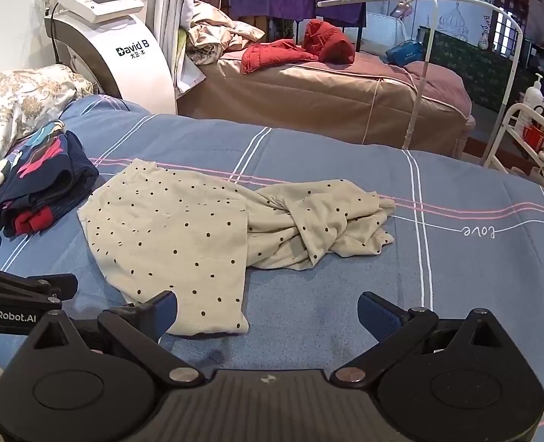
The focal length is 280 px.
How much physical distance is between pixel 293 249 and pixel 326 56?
3.443 feet

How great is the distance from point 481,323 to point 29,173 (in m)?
0.568

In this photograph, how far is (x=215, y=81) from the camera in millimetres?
1160

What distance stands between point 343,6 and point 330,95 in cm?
108.9

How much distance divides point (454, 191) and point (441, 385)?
0.507 metres

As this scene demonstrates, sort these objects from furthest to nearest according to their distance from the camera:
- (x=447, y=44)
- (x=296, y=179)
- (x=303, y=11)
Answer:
(x=447, y=44) → (x=303, y=11) → (x=296, y=179)

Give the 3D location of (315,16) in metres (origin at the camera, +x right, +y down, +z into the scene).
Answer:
(0.313, -1.452, 1.622)

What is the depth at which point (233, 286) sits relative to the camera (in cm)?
28.2

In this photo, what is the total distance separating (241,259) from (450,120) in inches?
45.87

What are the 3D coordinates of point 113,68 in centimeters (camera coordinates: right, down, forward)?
(-55.0, -53.9, 77.7)

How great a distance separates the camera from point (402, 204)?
0.421 metres

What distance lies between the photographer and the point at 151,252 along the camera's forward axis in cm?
29.1

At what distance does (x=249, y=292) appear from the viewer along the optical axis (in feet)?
1.062

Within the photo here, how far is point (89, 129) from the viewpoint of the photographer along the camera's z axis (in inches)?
23.84

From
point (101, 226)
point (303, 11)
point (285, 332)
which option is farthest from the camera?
point (303, 11)

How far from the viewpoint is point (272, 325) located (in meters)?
0.292

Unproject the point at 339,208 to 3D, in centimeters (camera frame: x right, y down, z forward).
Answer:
(9.0, -1.7, 37.3)

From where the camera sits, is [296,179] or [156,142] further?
[156,142]

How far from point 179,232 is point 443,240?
36.5 centimetres

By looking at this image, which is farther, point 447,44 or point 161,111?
point 447,44

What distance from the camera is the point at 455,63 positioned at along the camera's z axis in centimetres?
237.7

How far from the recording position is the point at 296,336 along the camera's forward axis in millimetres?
282

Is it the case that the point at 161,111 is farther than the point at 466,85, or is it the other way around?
the point at 466,85
